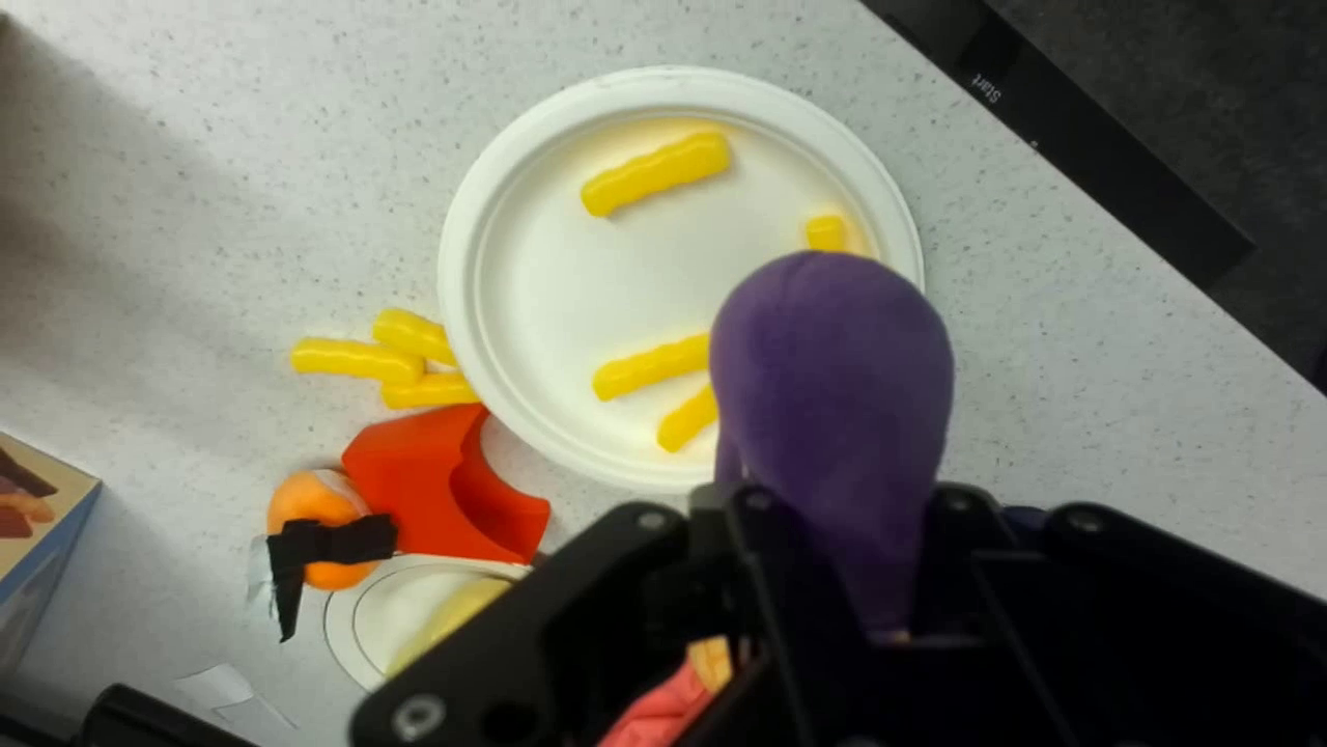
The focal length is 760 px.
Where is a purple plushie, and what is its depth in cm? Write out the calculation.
Location: (831, 359)
Edge pixels: (720, 418), (939, 458)
Size in pixels = sqrt((939 - 720)**2 + (458 - 418)**2) = 223 px
Actual size ~ 3.9 cm
Depth = focal length * actual size / size in pixels = 760 * 3.9 / 223 = 13.3 cm
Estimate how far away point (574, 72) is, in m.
0.250
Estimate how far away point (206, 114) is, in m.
0.267
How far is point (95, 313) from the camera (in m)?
0.319
